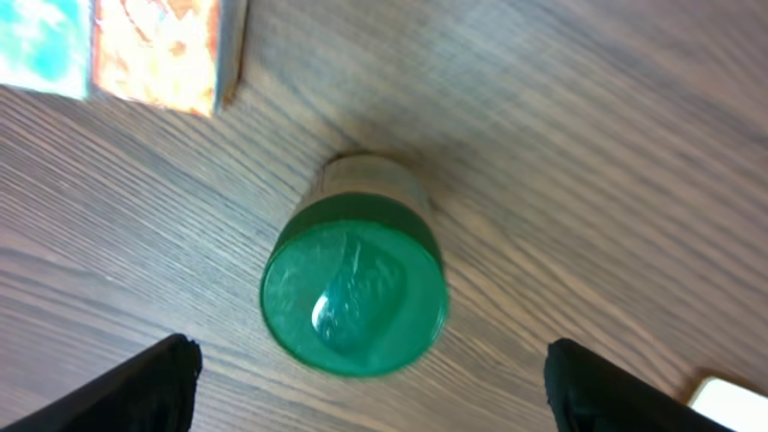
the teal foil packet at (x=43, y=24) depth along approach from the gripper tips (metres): 0.094
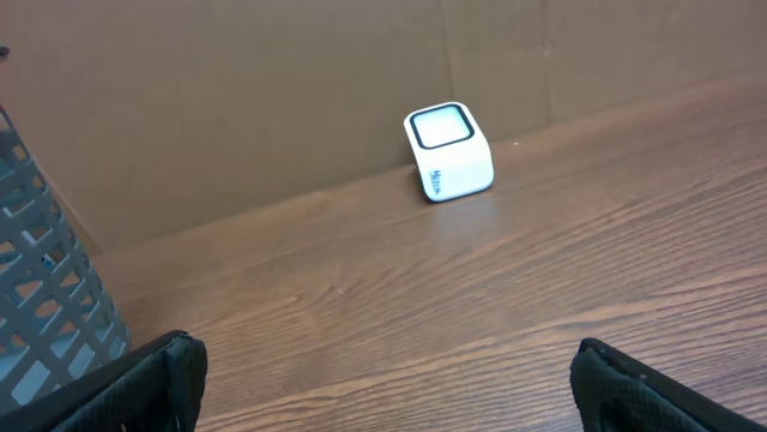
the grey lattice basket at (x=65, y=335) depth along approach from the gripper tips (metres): 0.137
